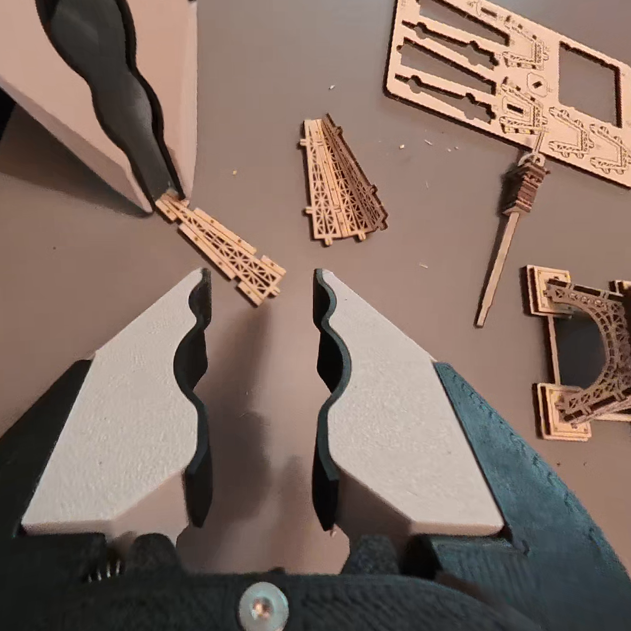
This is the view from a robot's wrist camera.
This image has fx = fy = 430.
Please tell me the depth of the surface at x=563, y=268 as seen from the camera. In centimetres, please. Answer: 24.6
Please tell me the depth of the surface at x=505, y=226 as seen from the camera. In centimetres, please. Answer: 23.8
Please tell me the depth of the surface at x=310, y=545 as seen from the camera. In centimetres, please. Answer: 16.5
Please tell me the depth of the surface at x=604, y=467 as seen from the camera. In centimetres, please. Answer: 22.6
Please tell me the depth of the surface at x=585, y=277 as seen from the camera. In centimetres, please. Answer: 25.1
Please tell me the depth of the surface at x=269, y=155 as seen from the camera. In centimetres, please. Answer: 19.4
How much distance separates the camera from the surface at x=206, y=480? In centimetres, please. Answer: 7.5
